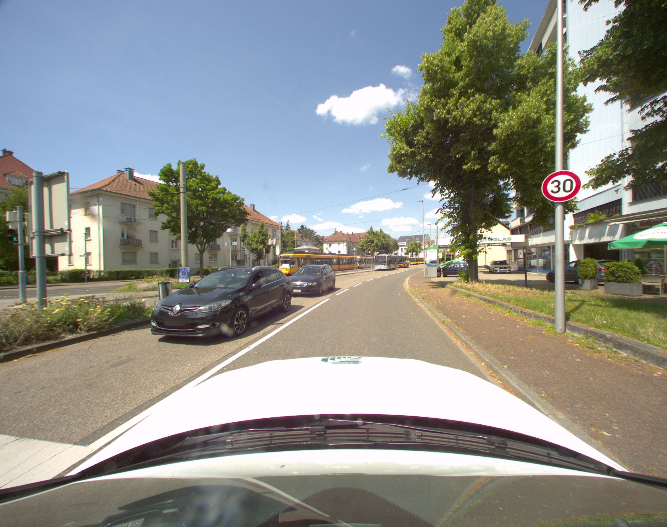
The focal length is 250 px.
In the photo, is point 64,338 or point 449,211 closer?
point 64,338

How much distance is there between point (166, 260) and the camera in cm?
3436

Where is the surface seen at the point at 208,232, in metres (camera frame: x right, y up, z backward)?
(-13.68, 3.04, -26.25)

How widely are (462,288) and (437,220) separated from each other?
350cm

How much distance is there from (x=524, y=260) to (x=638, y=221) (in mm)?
20172

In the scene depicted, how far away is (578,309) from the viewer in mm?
6111

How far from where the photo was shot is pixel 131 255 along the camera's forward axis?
101 feet

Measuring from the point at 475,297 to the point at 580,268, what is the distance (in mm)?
6738

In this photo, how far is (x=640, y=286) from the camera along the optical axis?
9623 millimetres

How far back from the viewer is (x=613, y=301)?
23.0 feet

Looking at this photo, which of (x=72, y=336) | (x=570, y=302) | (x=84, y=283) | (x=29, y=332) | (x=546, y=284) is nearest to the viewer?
(x=29, y=332)

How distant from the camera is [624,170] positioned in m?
6.06

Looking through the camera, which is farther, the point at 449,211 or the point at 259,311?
the point at 449,211

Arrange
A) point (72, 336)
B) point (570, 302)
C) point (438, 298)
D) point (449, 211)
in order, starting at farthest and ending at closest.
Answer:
point (449, 211) → point (438, 298) → point (570, 302) → point (72, 336)

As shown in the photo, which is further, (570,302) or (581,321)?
(570,302)

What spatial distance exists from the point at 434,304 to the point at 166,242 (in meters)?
37.6

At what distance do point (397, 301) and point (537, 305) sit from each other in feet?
14.6

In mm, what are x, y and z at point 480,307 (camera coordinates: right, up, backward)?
(4492, -1401, -7868)

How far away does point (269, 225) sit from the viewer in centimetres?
5499

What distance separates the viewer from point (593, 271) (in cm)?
1165

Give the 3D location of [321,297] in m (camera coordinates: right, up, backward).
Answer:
(-0.76, -1.59, -11.26)

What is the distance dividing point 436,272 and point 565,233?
34.5 ft

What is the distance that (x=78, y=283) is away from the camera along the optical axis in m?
22.4
